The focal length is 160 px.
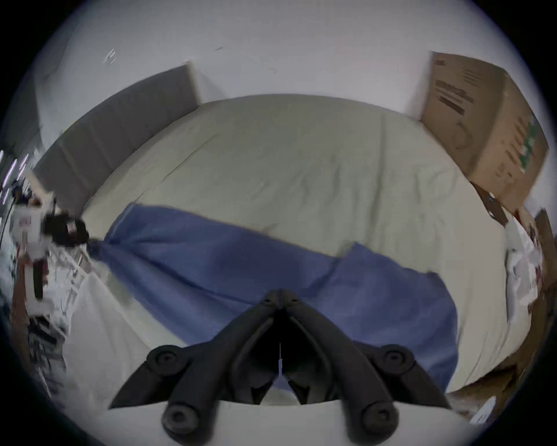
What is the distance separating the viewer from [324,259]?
8.15 inches

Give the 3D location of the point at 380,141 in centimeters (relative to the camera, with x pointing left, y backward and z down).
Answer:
(-30.7, -39.4, -24.5)

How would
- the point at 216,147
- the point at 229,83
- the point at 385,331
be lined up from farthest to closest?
the point at 229,83, the point at 216,147, the point at 385,331

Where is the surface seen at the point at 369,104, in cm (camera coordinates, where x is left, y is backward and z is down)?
(-50.6, -66.9, -65.7)

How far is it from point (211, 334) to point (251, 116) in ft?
2.204

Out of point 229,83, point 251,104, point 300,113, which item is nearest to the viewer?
point 300,113

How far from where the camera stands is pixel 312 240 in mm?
227

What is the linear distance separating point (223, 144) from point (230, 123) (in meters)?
0.177

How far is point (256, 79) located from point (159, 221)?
103.9 centimetres

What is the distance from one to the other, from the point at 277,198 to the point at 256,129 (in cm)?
31.5

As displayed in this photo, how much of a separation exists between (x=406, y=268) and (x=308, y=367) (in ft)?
0.702

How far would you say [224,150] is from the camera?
39.6 centimetres

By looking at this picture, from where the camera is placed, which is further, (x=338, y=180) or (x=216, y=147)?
(x=216, y=147)

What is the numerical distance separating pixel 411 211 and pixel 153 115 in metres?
1.177

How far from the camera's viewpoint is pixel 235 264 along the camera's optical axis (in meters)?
0.207

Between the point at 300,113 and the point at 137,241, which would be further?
the point at 300,113

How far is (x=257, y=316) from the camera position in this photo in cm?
7.1

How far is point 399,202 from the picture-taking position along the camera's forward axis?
10.04 inches

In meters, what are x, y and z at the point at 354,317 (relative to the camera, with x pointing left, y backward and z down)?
(-0.087, -0.158, 0.109)

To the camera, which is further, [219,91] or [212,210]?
[219,91]

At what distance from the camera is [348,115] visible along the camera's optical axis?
0.522 metres

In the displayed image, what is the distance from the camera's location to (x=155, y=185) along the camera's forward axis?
1.127 feet

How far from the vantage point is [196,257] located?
8.43 inches
